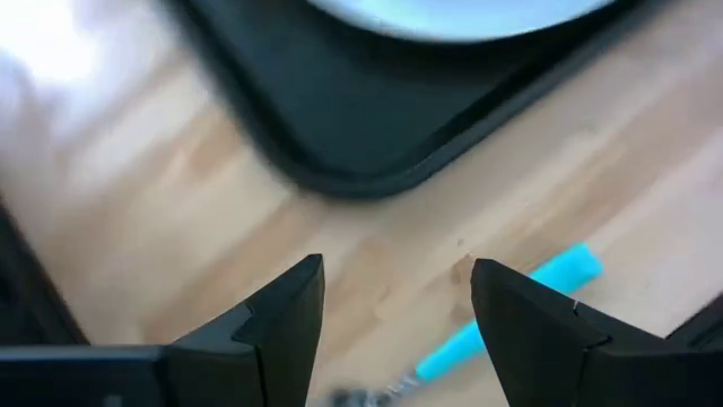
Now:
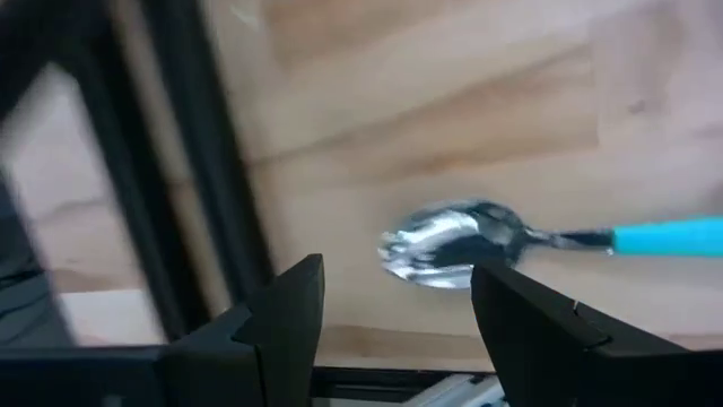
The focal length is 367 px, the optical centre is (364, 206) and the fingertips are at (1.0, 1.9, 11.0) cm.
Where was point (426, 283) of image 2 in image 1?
out of view
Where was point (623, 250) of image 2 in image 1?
[426, 378]
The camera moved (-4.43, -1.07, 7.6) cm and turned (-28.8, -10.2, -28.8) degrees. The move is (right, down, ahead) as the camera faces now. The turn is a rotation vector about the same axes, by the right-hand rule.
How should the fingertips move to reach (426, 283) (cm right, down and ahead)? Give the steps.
Same point in image 1: out of view, so can't triangulate
Depth by eye ≈ 16.1 cm
Right of the camera = (x - centre x) * depth / focal length = (426 - 364) * 16.1 / 367 = 2.7 cm
Down from the camera = (y - centre y) * depth / focal length = (283 - 206) * 16.1 / 367 = 3.4 cm
From the fingertips = (right, down, depth) - fingertips = (2.7, 3.4, 16.1) - (1.0, 1.9, 11.0) = (1.7, 1.5, 5.1) cm
Would the fingertips close on that exact spot? no
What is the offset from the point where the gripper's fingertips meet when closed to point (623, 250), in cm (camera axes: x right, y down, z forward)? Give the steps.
Same point in image 1: (426, 378)
Lens distortion: small
Corrected for the turn = (426, 378) rotated by (28.8, 10.2, 28.8) degrees = (443, 214)
Shift in x = 443 - 623 = -180 px
Pixels from centre = 443 - 364 = 79 px
Depth = (focal length * move right - pixels from centre * move ahead) / shift = (367 * (-4.43) - 79 * 7.6) / (-180) = (-1625.81 - 600.4) / (-180) = -2226.21 / (-180) = 12.4 cm
Right of the camera = (x - centre x) * depth / focal length = (623 - 364) * 12.4 / 367 = 8.8 cm
Down from the camera = (y - centre y) * depth / focal length = (250 - 206) * 12.4 / 367 = 1.5 cm
From the fingertips = (right, down, depth) - fingertips = (8.8, 1.5, 12.4) - (1.0, 1.9, 11.0) = (7.8, -0.4, 1.4) cm
Would the fingertips close on that exact spot? no
